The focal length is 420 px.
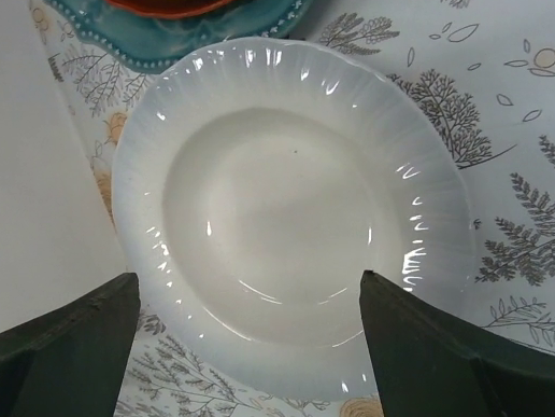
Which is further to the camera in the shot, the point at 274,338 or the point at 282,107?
the point at 274,338

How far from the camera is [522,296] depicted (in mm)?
202

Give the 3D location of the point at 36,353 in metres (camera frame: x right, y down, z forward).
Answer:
(-0.045, 0.027, 0.075)

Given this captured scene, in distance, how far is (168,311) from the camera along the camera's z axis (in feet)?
0.811

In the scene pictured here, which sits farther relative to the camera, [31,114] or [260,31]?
[31,114]

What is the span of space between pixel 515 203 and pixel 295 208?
4.04 inches

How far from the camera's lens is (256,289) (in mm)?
252

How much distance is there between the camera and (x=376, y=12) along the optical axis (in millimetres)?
185

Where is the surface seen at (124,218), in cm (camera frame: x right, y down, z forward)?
(-8.6, 0.5, 23.1)

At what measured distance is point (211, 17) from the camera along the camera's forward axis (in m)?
0.192

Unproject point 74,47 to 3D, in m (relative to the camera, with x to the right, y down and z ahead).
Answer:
(-0.122, -0.096, 0.250)

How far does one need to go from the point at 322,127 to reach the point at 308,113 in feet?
0.035

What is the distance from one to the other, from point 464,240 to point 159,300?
168mm

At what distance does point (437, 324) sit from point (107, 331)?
3.33 inches

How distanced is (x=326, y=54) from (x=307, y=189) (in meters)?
0.072

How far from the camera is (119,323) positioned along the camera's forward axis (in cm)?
12.2

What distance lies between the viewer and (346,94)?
177mm

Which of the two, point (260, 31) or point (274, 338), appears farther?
point (274, 338)

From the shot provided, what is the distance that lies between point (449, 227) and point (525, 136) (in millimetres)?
48

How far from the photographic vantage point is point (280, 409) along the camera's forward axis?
0.946 ft

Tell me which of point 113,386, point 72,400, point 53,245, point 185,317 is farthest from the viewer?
point 185,317

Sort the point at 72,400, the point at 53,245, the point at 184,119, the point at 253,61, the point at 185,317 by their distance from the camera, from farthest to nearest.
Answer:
the point at 185,317
the point at 53,245
the point at 184,119
the point at 253,61
the point at 72,400

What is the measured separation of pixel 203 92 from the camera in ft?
0.623
